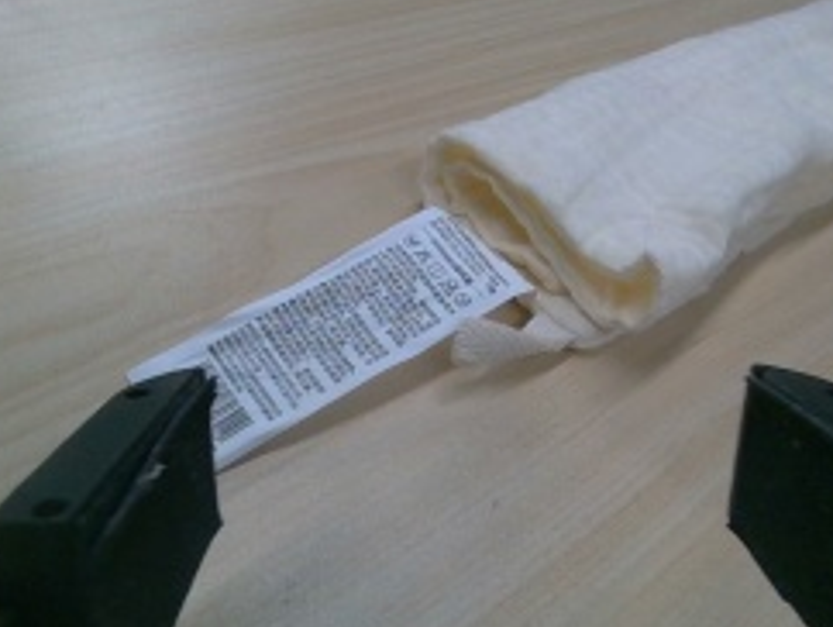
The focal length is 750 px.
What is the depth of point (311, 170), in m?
0.20
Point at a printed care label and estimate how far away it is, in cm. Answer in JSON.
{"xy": [383, 304], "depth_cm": 17.5}
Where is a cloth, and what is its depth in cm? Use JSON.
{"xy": [631, 177], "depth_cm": 18.4}
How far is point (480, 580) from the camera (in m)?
0.14
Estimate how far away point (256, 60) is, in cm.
22.5
